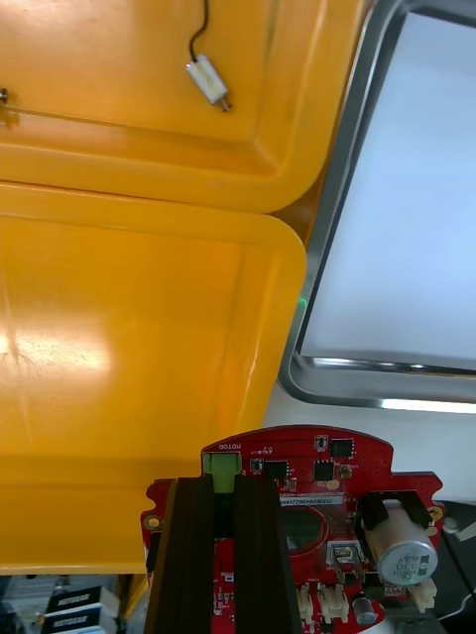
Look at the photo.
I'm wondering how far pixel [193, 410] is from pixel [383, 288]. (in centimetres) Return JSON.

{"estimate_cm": 17.2}

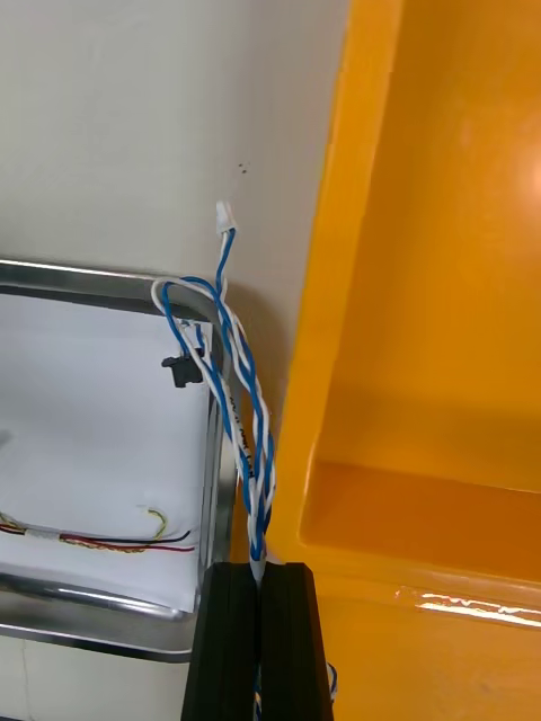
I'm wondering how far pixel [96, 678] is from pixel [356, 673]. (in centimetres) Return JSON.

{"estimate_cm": 21.0}

